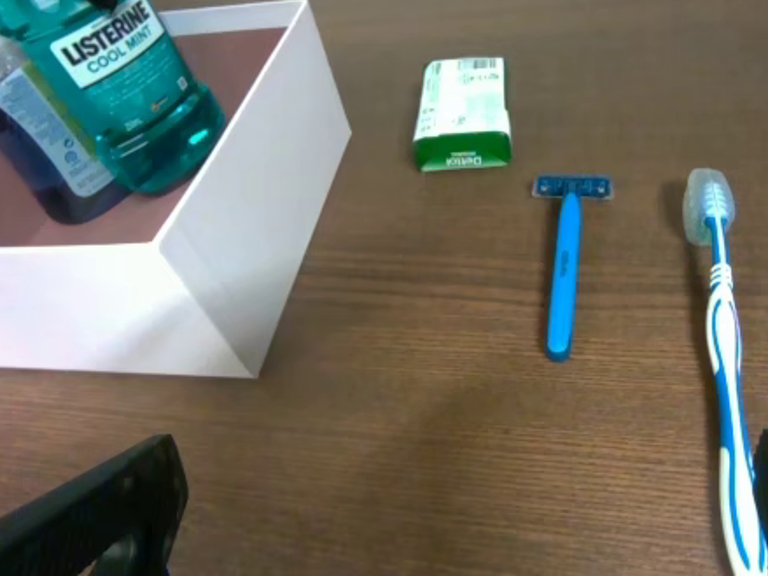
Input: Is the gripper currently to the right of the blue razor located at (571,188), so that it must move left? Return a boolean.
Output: False
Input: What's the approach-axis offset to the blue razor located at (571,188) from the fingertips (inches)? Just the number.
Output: 8.9
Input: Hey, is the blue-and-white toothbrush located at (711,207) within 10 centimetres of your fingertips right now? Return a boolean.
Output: False
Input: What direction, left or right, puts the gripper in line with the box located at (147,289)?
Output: left
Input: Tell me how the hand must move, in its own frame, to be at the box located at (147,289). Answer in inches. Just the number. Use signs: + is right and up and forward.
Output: (-4.6, -1.1, 4.6)
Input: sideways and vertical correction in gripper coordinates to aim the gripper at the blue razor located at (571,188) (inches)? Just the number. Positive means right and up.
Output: (2.4, -0.9)
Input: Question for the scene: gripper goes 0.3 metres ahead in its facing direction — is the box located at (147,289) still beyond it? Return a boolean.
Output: False
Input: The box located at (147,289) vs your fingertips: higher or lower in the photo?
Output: Higher
